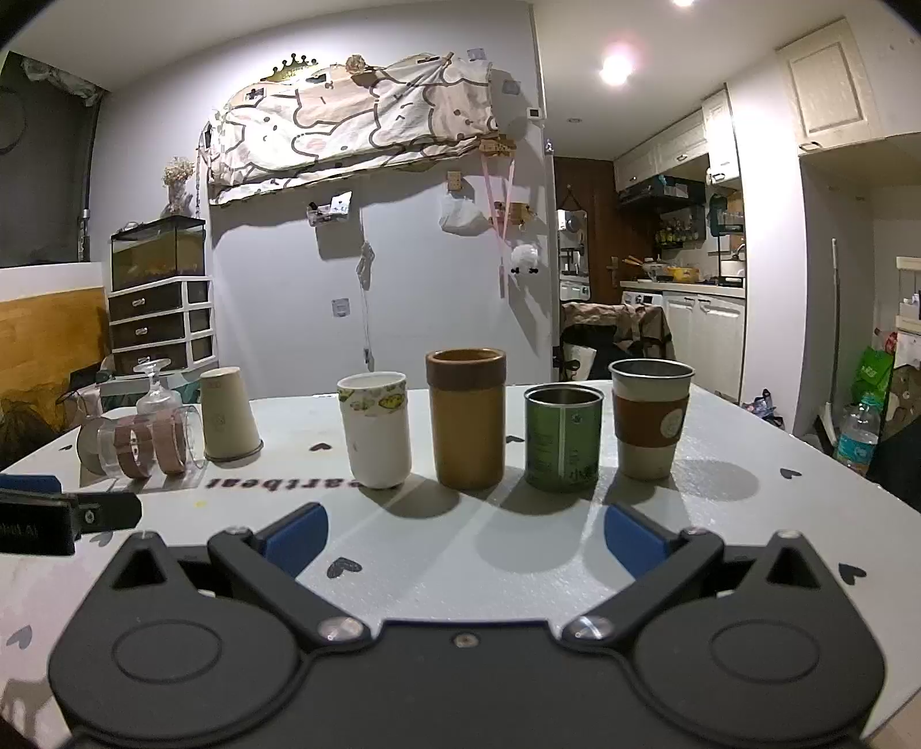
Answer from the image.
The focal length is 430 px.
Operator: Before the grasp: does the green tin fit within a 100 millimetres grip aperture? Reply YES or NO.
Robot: YES
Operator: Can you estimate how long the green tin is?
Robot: about 103 millimetres
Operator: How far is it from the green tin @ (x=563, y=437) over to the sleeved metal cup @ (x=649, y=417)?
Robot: about 81 millimetres
